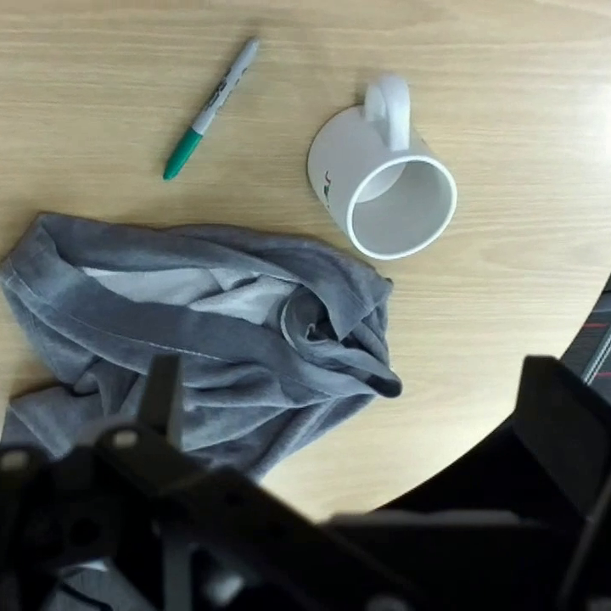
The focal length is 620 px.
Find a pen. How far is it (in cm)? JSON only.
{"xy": [193, 134], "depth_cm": 51.2}
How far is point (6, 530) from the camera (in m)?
0.091
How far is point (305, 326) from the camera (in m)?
0.601
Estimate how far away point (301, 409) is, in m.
0.675
